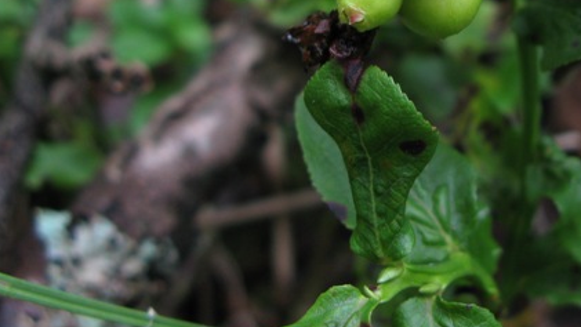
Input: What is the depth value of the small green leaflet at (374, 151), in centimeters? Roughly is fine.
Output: Maybe 9 centimeters.
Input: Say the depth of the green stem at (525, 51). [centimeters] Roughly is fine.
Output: Roughly 11 centimeters.
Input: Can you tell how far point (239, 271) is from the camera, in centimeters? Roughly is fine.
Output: 15 centimeters or so.
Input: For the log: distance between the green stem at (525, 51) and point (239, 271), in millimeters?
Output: Looks like 63 millimeters.
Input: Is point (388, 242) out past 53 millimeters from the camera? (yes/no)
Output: Yes.
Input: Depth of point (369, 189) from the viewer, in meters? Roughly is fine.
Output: 0.09 meters or so.
